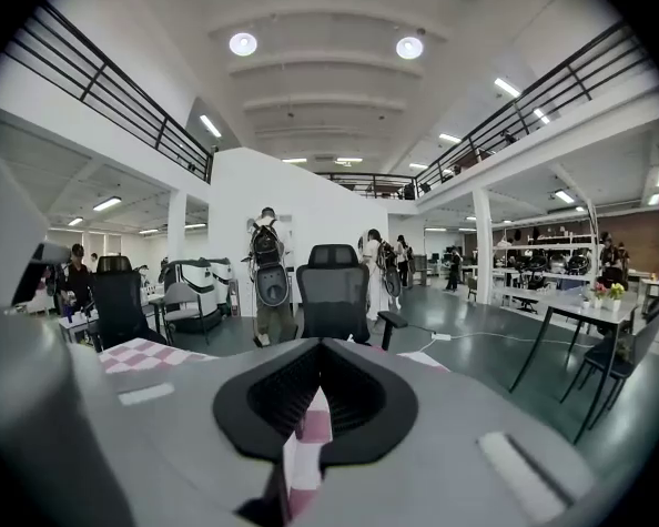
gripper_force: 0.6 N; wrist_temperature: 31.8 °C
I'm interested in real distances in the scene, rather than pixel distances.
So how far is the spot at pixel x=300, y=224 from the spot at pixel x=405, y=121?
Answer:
They're about 5.87 m apart.
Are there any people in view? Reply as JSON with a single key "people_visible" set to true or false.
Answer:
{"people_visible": true}
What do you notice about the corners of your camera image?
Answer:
They're dark and vignetted.
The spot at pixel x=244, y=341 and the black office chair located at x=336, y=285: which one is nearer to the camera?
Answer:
That would be the black office chair located at x=336, y=285.
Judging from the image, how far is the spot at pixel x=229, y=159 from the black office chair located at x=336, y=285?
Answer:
4.23 m
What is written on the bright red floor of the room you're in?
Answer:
The floor isn't bright red; it's a dark grey-green, and I can't see any writing on it.
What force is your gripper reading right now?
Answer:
My gripper force reading is 0.6 N.
